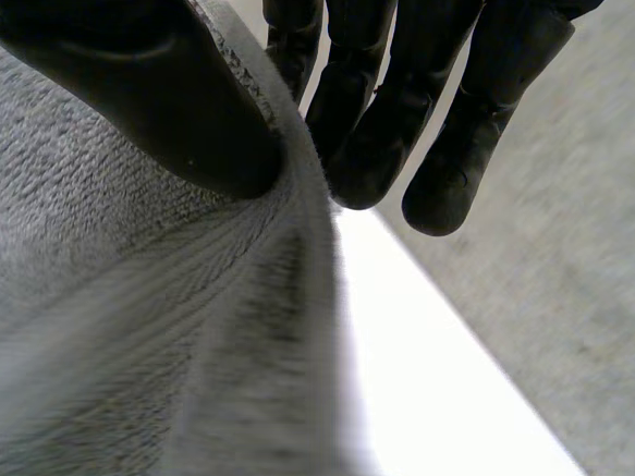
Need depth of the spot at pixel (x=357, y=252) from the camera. 612 mm
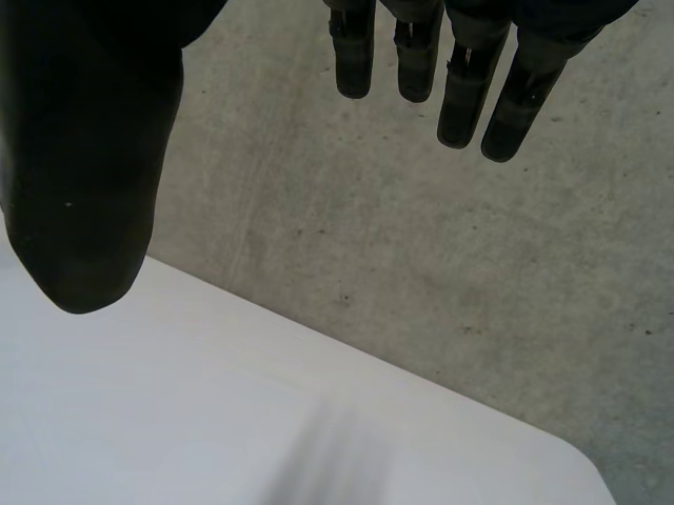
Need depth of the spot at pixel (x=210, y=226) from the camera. 738 mm
